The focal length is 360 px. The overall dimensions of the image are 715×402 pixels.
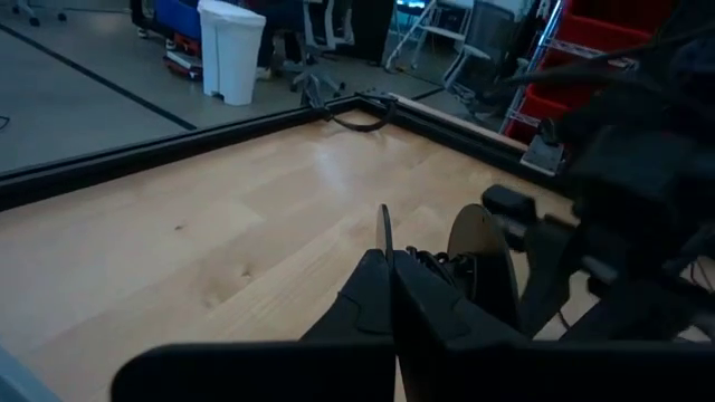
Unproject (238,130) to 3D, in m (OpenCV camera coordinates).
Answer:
(-0.145, -0.088, 0.430)

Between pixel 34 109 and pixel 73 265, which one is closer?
pixel 73 265

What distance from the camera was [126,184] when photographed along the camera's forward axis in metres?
0.320

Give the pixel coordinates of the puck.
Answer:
(384, 229)

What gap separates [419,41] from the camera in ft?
15.934

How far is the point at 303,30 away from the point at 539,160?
2913mm

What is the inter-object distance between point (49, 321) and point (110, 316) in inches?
1.13

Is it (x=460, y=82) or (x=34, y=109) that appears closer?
(x=34, y=109)

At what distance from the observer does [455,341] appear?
0.192 ft

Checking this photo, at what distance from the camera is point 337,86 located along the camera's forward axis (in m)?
3.420

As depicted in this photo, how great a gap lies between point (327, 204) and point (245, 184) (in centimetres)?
8.5

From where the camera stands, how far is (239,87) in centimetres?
270.8

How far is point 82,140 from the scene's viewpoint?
6.147ft

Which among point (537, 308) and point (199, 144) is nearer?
point (537, 308)

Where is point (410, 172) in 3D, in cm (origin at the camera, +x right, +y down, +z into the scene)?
(6.6, -4.1, 47.4)

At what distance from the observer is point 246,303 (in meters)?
0.242

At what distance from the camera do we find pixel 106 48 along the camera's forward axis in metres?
3.216

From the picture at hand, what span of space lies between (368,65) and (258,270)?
473.0cm
